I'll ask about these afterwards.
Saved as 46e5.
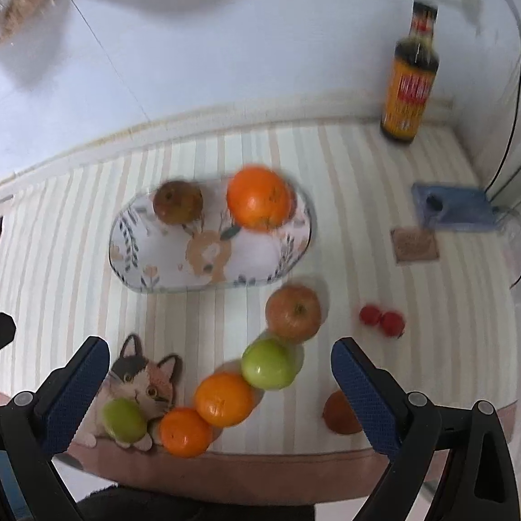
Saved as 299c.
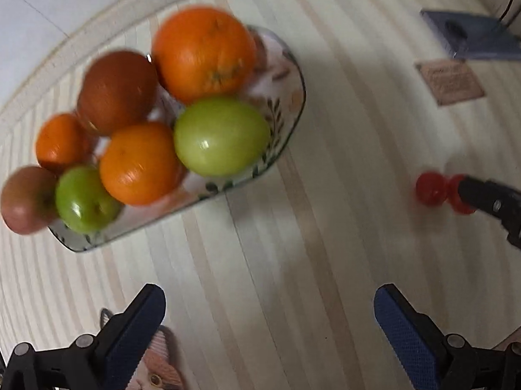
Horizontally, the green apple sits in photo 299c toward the left.
